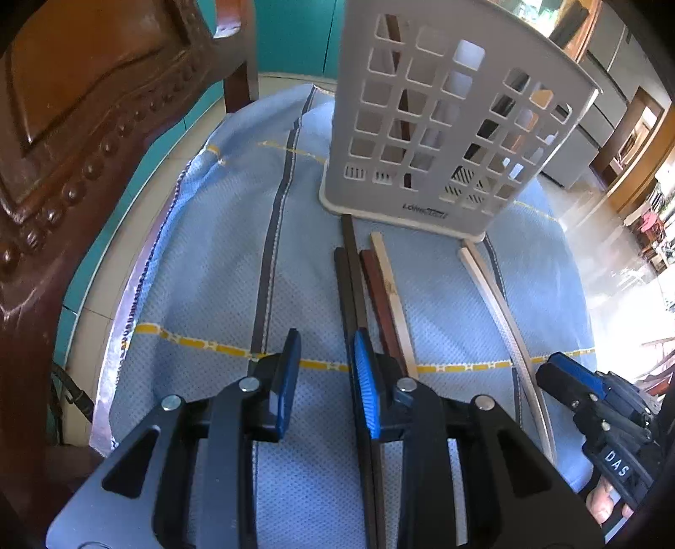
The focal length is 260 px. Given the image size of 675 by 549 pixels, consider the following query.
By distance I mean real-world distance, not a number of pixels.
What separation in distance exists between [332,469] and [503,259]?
210 mm

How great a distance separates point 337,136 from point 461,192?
9.3cm

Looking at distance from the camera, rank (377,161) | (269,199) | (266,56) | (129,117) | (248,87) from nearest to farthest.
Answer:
(129,117) → (377,161) → (269,199) → (248,87) → (266,56)

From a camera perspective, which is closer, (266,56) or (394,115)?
(394,115)

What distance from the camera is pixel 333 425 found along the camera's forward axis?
4.79 inches

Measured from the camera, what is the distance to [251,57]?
0.208 metres

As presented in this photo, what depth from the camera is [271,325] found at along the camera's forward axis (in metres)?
0.142

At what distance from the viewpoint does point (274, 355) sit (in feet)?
0.327

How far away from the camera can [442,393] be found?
0.135 m

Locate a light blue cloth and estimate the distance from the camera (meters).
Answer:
[203, 262], 0.145 meters

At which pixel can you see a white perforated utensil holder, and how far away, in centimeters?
(443, 118), 11.4 centimeters

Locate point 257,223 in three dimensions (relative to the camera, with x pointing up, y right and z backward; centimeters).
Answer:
(3.4, -4.6, -16.9)

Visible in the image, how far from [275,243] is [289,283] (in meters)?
0.029

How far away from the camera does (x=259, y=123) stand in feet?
0.695

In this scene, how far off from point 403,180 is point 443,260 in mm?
69

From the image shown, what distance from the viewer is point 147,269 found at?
0.140 m

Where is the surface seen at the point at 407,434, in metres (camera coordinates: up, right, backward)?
(-0.046, 0.023, -0.061)

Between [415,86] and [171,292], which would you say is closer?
[415,86]

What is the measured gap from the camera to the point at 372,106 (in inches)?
4.54
